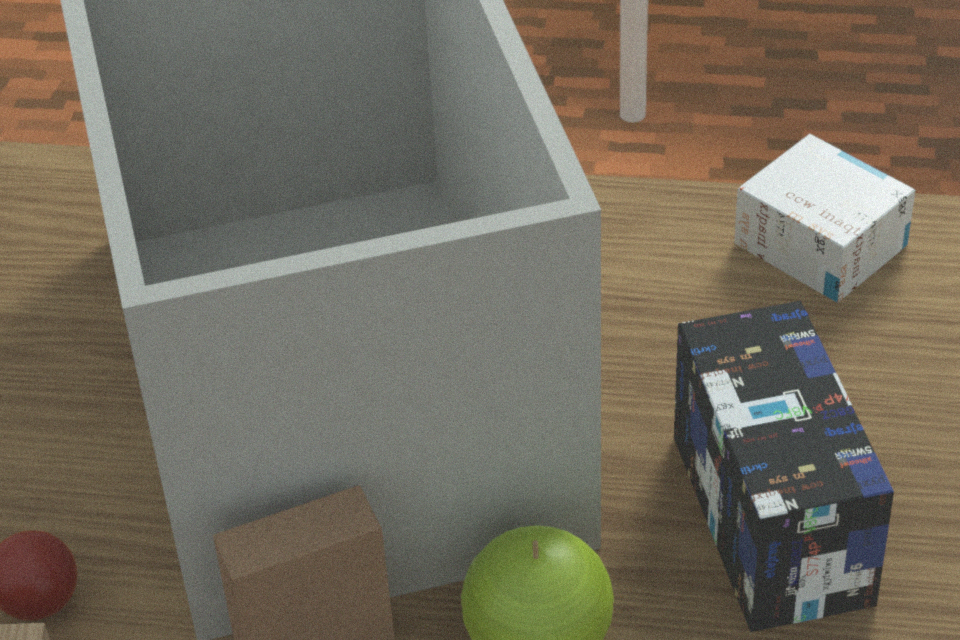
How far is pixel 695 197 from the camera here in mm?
1193

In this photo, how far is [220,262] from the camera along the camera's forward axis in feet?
3.82

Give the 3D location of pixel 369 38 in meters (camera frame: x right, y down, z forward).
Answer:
(-0.060, -0.154, 1.126)

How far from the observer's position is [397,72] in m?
1.15

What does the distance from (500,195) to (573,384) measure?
134mm

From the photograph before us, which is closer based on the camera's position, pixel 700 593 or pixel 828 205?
pixel 700 593

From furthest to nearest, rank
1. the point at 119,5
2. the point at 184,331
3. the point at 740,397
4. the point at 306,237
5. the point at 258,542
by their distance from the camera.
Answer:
1. the point at 306,237
2. the point at 119,5
3. the point at 740,397
4. the point at 258,542
5. the point at 184,331

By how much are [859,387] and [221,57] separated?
1.254 ft

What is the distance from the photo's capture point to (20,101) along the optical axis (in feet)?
7.55

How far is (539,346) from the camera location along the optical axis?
35.49 inches

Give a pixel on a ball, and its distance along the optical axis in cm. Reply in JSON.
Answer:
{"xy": [35, 575], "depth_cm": 96.3}

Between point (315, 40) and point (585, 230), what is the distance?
0.31m

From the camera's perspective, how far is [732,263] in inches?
45.33

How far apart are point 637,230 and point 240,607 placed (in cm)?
38.1

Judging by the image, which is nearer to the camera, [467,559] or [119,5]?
[467,559]

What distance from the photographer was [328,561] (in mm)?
901

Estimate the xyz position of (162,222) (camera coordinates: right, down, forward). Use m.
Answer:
(-0.181, -0.056, 1.176)

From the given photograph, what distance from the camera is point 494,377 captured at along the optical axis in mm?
907
